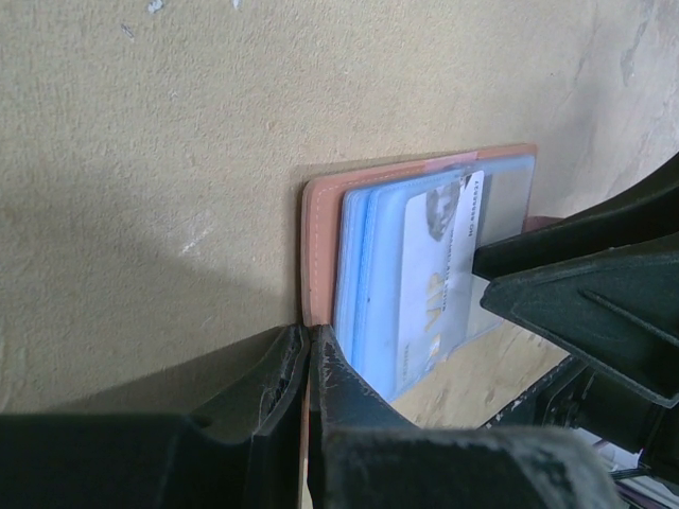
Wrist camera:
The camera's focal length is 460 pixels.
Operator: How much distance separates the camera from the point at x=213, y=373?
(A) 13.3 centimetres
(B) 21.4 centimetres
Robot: (A)
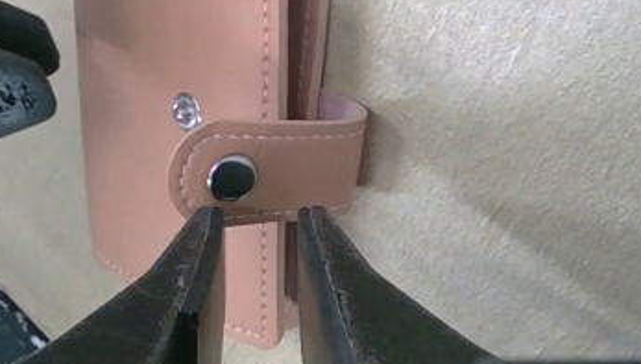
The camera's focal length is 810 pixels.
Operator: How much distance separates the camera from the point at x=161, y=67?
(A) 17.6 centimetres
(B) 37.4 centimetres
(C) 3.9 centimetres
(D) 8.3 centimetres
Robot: (A)
